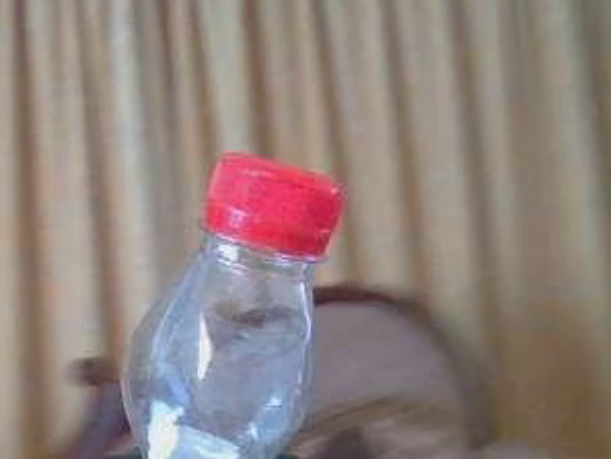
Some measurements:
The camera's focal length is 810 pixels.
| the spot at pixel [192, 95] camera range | 199 cm |
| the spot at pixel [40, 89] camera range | 193 cm |
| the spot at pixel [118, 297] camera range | 190 cm |
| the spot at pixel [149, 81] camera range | 195 cm |
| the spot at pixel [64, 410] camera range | 184 cm |
